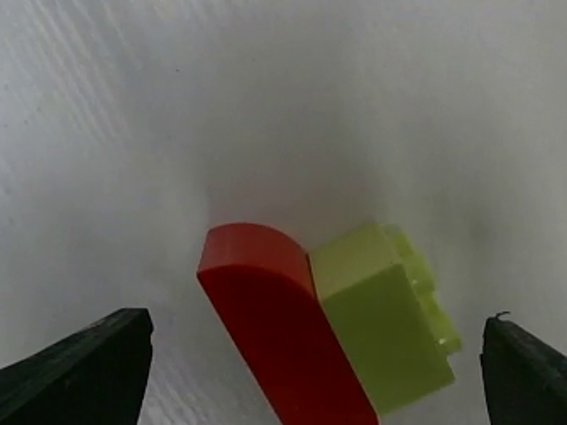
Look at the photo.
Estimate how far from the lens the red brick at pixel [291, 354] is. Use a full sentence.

Looking through the camera, the red brick at pixel [291, 354] is about 14.0 cm away.

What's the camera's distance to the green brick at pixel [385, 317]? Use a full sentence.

The green brick at pixel [385, 317] has a depth from the camera of 13.9 cm.

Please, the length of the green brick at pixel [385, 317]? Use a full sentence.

The estimate for the length of the green brick at pixel [385, 317] is 4.3 cm.

